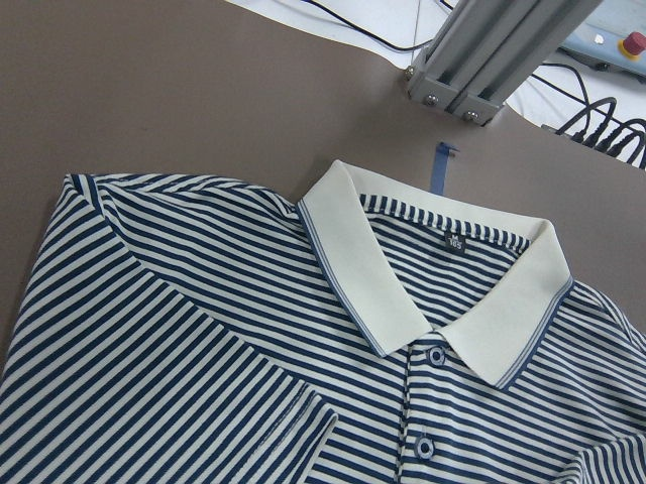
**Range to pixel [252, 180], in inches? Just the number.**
10.9

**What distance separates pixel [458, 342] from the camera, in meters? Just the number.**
0.273

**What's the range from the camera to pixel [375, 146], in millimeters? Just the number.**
317

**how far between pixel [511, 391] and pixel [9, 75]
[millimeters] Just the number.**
334

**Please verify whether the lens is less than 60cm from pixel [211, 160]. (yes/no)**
yes

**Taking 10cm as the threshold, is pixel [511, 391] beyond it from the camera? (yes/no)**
yes

